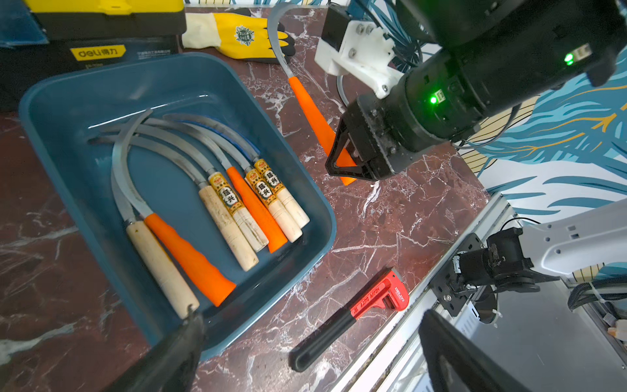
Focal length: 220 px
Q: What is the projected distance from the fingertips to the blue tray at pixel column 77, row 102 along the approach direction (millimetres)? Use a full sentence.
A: The forward distance from the fingertips along the gripper's pointing direction to the blue tray at pixel column 77, row 102 is 237 millimetres.
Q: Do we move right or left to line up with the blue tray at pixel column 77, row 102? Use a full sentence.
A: For alignment with the blue tray at pixel column 77, row 102, the direction of travel is left.
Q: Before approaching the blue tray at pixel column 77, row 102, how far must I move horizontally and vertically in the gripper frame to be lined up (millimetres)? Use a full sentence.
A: To line the gripper up with the blue tray at pixel column 77, row 102 in its own frame, it should move 300 millimetres left and 61 millimetres up.
